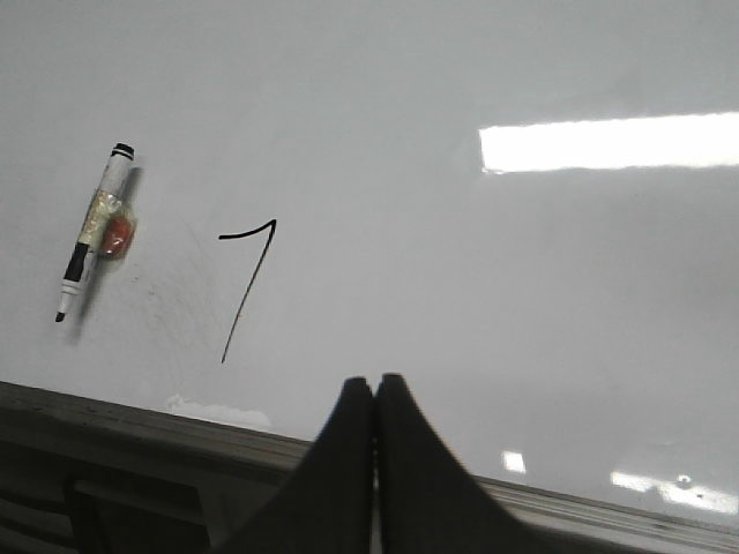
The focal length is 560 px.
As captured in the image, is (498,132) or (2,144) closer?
(498,132)

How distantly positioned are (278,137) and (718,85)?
27.5cm

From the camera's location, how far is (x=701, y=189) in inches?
11.96

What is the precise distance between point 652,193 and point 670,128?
4.0 centimetres

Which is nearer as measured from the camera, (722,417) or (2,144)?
(722,417)

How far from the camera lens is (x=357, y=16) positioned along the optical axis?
41.2 centimetres

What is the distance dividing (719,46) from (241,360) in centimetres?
33.9

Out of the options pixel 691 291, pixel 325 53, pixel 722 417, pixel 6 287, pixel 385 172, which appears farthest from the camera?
pixel 6 287

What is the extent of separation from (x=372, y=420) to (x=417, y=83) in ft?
1.06

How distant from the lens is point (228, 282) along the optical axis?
0.39 metres

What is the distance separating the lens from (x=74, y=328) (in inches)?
16.49

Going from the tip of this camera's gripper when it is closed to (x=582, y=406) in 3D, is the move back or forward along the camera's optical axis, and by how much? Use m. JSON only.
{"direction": "forward", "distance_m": 0.174}

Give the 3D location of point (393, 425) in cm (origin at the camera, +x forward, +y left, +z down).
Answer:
(9.1, -0.3, 2.6)

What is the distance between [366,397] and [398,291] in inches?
9.55

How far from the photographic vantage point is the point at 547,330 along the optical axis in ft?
1.01

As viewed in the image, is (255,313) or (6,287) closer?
(255,313)

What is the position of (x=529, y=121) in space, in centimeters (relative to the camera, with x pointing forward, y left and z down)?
(34.7, -9.5, -8.8)

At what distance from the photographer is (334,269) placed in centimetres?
36.3

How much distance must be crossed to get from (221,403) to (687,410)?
0.26 meters

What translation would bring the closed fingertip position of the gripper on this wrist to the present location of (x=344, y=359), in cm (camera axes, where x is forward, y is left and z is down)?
(22.5, 1.9, 2.6)

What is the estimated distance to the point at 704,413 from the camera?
27.3 centimetres

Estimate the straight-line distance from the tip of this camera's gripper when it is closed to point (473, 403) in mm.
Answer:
205

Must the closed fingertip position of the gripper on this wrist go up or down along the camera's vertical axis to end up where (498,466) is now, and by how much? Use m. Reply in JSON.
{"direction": "down", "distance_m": 0.073}

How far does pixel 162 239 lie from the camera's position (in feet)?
1.36

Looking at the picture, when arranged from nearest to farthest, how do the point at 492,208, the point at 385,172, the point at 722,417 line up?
the point at 722,417
the point at 492,208
the point at 385,172

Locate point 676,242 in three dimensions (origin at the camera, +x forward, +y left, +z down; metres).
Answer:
(0.300, -0.159, -0.012)

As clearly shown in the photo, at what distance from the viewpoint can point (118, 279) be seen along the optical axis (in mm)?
418
